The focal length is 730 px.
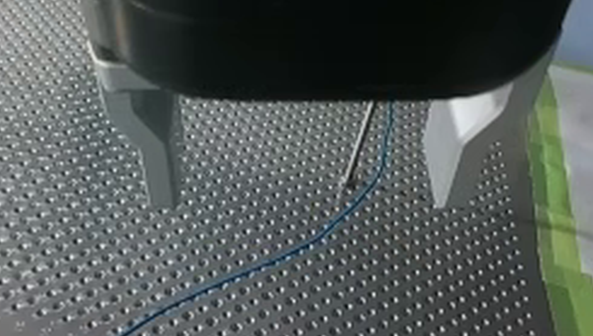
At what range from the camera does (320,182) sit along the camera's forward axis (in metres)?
0.75

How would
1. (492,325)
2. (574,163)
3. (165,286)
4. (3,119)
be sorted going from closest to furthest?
1. (165,286)
2. (492,325)
3. (3,119)
4. (574,163)

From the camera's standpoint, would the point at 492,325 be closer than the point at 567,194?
Yes

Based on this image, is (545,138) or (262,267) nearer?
(262,267)

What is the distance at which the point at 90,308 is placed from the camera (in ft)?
1.88

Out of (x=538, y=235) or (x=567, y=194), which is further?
(x=567, y=194)

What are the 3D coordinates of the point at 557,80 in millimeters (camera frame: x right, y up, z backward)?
(356, 119, -1032)

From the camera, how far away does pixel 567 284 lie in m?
0.71

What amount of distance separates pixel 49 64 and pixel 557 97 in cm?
64.7

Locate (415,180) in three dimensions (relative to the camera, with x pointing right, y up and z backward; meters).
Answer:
(0.125, -0.013, -0.788)

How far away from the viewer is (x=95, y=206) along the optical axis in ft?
2.16

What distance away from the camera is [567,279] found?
0.72 metres

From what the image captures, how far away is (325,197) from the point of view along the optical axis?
2.412 ft

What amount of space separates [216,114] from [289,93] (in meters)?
0.71

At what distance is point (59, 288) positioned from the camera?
0.58 meters

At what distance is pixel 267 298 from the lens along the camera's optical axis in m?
0.62

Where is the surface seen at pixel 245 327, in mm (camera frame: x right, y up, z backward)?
(-41, -129, -591)

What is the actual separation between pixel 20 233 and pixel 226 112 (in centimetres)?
27.6

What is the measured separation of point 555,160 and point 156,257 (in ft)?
1.62

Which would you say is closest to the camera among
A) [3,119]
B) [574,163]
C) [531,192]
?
[3,119]

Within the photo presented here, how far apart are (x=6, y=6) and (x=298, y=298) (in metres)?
0.54

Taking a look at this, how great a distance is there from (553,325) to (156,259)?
35.4 cm

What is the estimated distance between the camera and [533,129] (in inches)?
36.11
